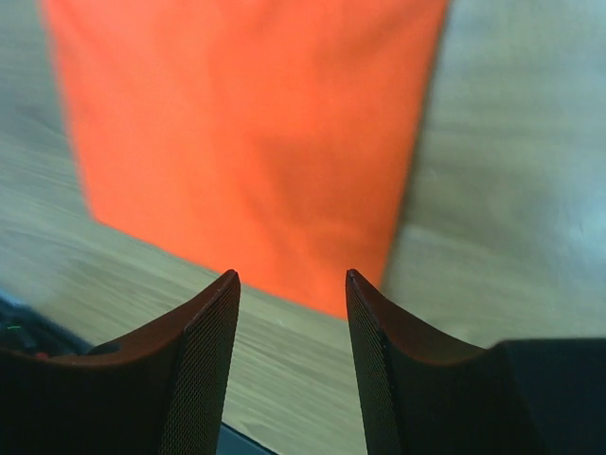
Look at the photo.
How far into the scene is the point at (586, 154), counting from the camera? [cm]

Roughly 13.4 cm.

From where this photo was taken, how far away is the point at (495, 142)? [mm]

Roughly 146 mm.

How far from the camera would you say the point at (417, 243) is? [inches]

Roughly 7.0 in.

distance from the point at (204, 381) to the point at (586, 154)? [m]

Roughly 0.150 m.

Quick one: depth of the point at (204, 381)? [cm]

Roughly 10.0 cm.

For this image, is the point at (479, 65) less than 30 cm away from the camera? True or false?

True.

